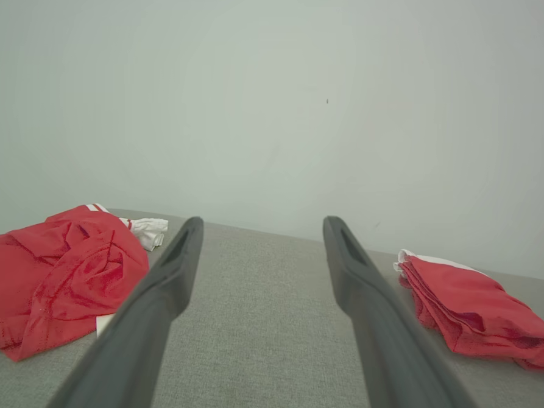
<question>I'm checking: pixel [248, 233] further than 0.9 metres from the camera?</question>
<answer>No.</answer>
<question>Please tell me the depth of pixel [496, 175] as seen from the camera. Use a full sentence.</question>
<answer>In this image, the depth of pixel [496, 175] is roughly 0.662 metres.</answer>
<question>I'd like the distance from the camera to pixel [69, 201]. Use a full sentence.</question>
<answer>The camera's distance to pixel [69, 201] comes out to 0.670 metres.</answer>
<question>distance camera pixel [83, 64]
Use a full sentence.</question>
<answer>From the viewpoint of this photo, pixel [83, 64] is 0.589 metres away.</answer>
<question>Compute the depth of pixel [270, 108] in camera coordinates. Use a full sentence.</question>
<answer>Pixel [270, 108] appears at a camera distance of 0.619 metres.</answer>
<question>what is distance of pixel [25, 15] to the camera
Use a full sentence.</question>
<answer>The camera is separated from pixel [25, 15] by 0.560 metres.</answer>
